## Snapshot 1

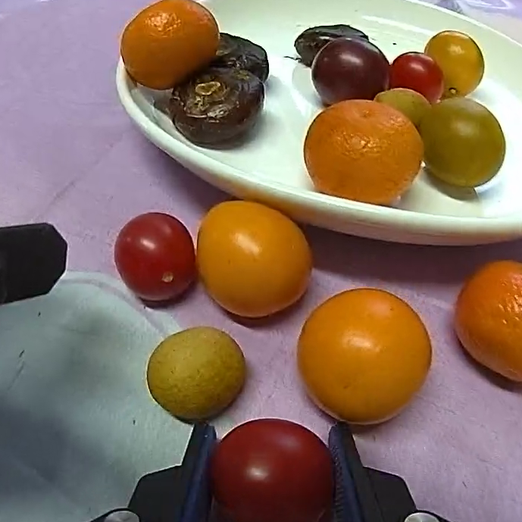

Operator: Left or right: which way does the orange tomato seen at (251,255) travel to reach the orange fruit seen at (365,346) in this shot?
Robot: right
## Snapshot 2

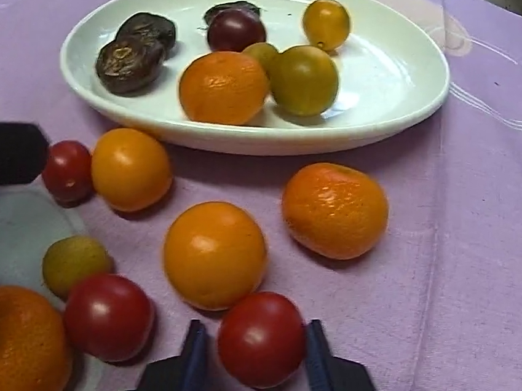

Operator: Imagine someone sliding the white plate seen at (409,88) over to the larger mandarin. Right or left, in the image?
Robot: left
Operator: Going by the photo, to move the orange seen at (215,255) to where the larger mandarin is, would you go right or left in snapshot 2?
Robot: left
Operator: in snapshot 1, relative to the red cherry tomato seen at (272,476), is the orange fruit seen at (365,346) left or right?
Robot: right
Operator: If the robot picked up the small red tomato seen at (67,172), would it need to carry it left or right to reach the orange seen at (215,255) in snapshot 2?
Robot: right
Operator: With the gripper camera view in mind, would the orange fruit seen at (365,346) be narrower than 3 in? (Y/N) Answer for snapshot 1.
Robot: Y
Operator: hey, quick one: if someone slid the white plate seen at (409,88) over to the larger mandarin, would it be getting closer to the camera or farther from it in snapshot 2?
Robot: closer
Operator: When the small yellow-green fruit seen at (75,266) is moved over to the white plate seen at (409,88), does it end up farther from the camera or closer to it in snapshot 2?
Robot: farther
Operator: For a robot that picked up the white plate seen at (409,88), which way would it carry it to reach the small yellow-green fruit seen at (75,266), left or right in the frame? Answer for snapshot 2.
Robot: left
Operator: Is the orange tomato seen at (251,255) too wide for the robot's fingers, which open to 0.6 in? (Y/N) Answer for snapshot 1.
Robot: Y
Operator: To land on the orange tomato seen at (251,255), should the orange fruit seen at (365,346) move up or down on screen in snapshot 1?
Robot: up
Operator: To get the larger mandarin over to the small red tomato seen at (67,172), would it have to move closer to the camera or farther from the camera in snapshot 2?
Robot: farther
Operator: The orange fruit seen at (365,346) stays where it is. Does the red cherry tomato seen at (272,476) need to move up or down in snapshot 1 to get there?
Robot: up
